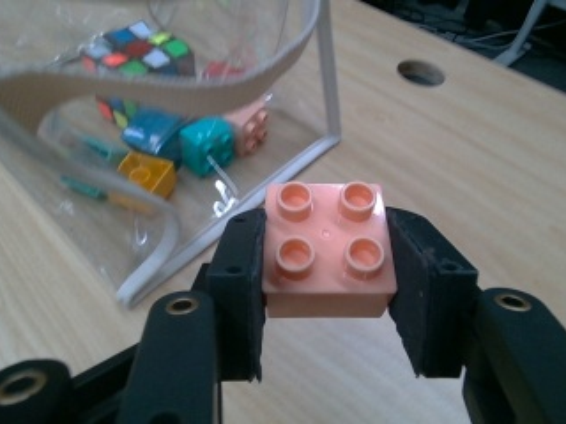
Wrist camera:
depth of point <41, 205>
Report lengths in centimeters. Tell me briefly. Answer: 25.6 cm or so.
Can you tell how far the pink four-stud brick @ <326, 248> is from the camera in centimeters? Answer in a sentence. Answer: It's roughly 9.6 cm from the lens.
Which has more distance from the camera: point <207, 260> or point <430, 43>? Tell me briefly. Answer: point <430, 43>
